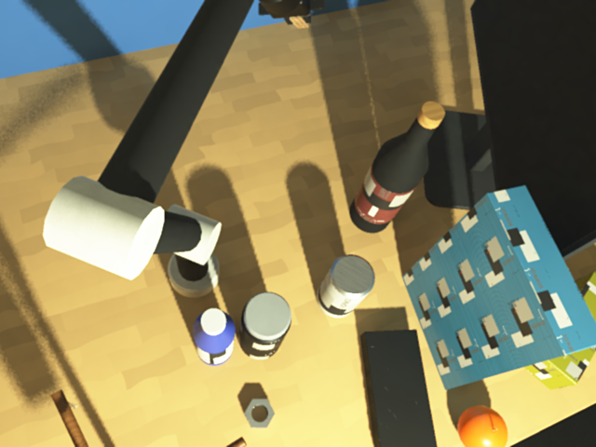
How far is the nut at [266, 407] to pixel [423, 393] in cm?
23.5 cm
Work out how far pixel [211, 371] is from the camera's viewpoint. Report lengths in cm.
76.1 cm
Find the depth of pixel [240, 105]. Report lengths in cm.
97.1 cm
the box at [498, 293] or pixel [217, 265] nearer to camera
the box at [498, 293]
